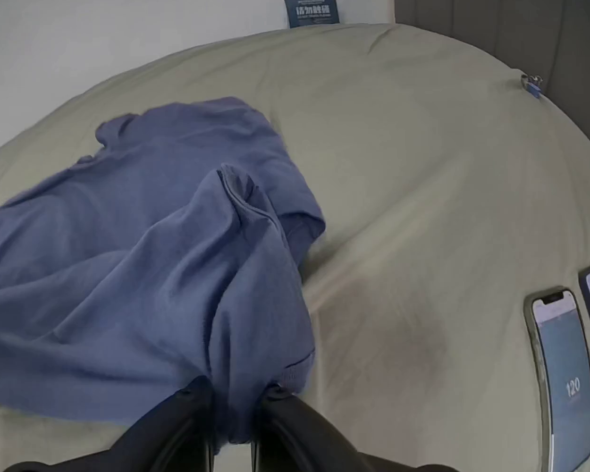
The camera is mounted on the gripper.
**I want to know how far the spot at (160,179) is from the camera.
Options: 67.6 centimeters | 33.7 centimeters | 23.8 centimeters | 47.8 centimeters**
23.8 centimeters

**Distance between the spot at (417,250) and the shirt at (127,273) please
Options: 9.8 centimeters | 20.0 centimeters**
20.0 centimeters

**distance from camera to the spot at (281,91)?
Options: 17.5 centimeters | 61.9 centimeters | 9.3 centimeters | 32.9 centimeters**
32.9 centimeters

